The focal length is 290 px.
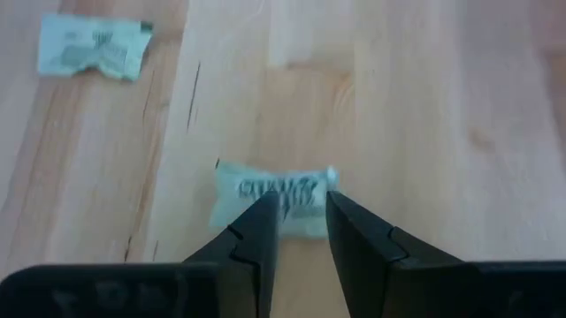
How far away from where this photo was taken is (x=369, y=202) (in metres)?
0.122

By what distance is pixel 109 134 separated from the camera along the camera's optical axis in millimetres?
138

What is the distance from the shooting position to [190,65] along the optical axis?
146 millimetres

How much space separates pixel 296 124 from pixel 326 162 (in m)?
0.023

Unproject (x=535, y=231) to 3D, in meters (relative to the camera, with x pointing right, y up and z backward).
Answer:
(0.102, -0.030, -0.114)

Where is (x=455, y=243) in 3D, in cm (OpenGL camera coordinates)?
(7.0, -3.4, -11.5)

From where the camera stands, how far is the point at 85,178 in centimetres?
13.3

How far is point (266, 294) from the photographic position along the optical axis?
3.04 inches

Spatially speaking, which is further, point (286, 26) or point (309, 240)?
point (286, 26)

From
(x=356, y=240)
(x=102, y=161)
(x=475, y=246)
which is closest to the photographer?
(x=356, y=240)

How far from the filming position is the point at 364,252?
2.78 inches

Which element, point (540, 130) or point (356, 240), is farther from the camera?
point (540, 130)

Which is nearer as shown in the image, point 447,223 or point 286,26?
point 447,223

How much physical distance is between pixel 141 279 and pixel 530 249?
0.141 m

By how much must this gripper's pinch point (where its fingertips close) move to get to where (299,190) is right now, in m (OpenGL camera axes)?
(-0.003, 0.006, -0.003)

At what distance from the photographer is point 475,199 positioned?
11.9 cm

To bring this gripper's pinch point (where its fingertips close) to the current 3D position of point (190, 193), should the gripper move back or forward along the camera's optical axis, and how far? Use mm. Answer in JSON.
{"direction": "forward", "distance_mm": 19}

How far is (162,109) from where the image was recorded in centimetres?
14.0

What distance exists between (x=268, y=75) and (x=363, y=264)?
100 mm

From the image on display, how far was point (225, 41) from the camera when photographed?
149 millimetres

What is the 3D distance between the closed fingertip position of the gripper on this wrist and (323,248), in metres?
0.021

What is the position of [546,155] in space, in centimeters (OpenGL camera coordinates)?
(11.4, 0.1, -12.2)

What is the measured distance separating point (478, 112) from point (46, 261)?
20.2 cm

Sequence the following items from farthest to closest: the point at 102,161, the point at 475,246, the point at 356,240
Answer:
1. the point at 102,161
2. the point at 475,246
3. the point at 356,240

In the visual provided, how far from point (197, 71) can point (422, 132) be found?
0.366ft

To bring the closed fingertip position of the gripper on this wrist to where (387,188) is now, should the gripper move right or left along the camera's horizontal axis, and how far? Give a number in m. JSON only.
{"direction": "right", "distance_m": 0.035}

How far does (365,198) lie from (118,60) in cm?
13.7
